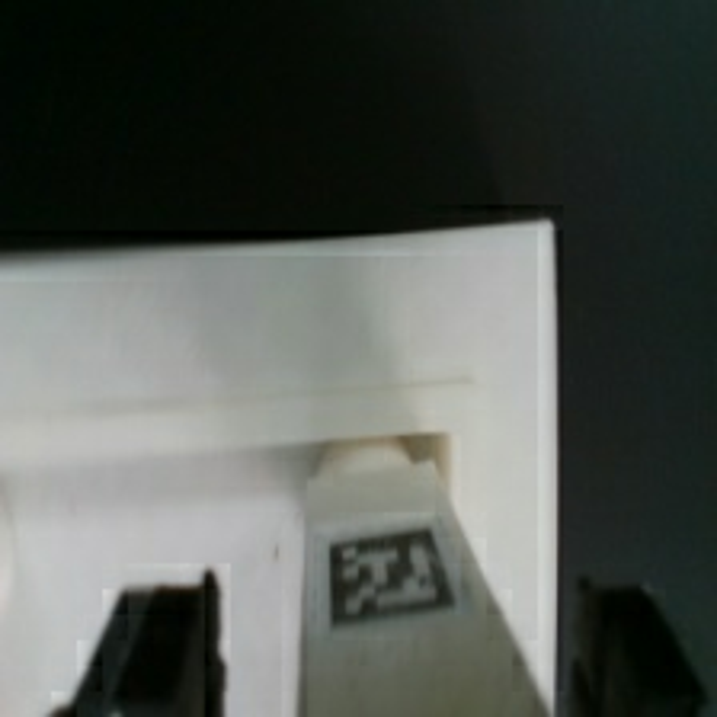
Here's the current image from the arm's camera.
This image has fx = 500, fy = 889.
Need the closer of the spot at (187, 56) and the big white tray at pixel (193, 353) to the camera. It looks like the big white tray at pixel (193, 353) is nearer.
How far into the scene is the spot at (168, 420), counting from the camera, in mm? Looks like 115 mm.
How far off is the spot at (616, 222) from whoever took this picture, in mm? It's about 148 mm away.
